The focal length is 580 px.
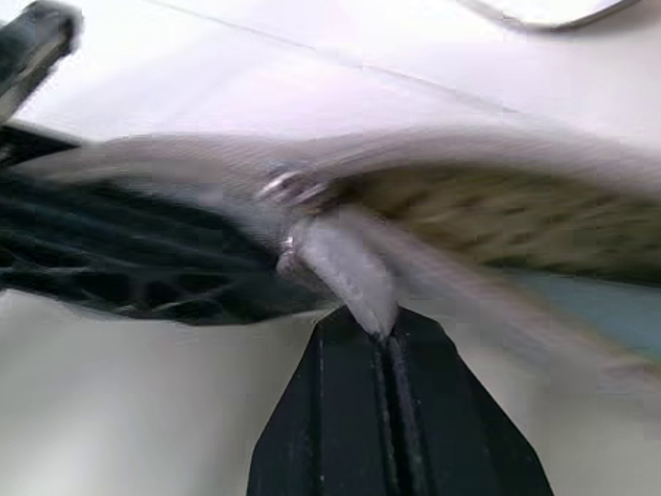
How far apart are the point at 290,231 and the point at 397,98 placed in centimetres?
22.3

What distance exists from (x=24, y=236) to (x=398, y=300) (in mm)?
69

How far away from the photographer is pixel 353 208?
88mm

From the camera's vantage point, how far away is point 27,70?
0.377 ft

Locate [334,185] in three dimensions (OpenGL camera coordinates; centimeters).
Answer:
(0.1, 0.9, -8.8)

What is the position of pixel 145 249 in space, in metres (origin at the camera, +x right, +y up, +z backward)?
(-0.032, 0.000, -0.100)

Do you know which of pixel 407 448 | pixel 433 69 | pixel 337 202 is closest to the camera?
pixel 407 448

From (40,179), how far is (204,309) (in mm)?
40

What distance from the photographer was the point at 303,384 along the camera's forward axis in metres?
0.071

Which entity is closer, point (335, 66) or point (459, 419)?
point (459, 419)

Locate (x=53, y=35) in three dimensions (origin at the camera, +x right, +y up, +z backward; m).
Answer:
(-0.061, 0.046, -0.126)

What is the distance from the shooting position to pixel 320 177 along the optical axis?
87 mm

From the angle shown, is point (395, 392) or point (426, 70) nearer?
point (395, 392)

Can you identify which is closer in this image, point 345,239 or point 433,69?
point 345,239

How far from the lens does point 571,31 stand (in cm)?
33.1

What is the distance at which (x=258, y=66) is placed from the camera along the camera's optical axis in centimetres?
32.8

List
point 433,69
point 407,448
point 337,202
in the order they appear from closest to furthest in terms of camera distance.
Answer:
1. point 407,448
2. point 337,202
3. point 433,69

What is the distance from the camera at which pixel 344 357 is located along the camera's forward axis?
72 mm

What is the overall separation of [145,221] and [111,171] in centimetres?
1.4

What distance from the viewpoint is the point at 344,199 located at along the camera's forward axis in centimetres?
8.9

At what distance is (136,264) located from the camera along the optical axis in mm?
101

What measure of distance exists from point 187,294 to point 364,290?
0.050m
